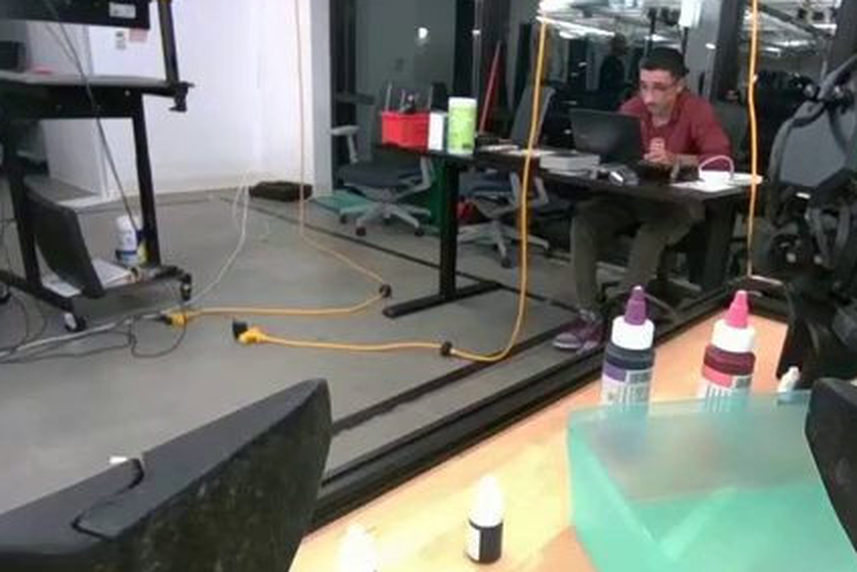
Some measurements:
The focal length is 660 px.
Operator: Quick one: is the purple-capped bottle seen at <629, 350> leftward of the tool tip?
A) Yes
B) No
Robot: B
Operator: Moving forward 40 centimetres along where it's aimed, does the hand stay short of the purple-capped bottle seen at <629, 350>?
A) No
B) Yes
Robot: A
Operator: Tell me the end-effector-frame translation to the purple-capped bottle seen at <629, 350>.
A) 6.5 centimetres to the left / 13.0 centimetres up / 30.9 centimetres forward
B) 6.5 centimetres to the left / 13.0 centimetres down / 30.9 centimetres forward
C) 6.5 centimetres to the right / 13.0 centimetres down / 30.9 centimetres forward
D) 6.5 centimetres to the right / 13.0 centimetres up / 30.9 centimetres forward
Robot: C
